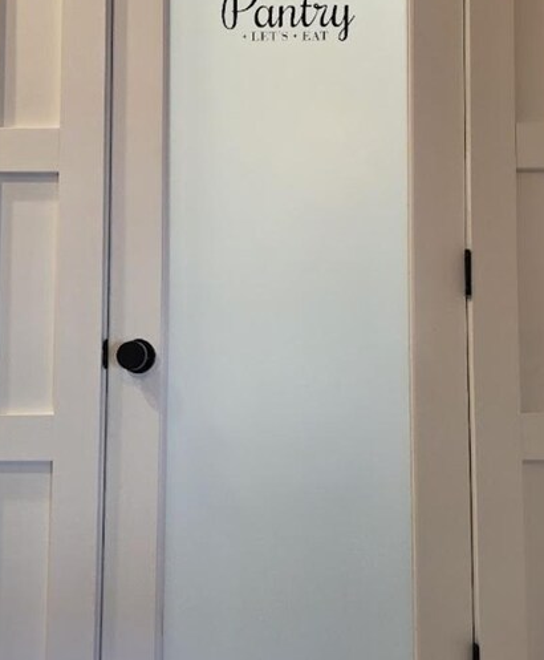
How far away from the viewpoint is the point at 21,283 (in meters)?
1.65

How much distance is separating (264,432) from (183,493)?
21cm

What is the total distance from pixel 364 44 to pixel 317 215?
1.25ft

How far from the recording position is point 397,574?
1587 millimetres

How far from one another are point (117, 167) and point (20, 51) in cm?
33

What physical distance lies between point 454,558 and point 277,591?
1.19ft

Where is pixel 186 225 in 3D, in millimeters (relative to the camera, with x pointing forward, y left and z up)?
(1646, 179, 221)

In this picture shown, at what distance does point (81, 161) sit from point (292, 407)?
2.20ft

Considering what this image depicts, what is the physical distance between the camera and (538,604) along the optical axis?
153 cm

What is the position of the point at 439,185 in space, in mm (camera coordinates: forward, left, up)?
(1582, -346, 298)

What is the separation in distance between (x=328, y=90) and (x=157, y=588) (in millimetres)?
1085

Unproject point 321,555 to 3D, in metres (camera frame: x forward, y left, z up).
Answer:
(1.60, -0.10, -0.46)

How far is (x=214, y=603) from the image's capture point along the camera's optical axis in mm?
1613

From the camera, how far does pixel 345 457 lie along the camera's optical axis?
1.61m

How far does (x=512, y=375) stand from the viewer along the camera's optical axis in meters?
1.54

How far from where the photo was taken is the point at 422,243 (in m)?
1.58

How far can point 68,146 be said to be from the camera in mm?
1631

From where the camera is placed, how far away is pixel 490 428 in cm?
154
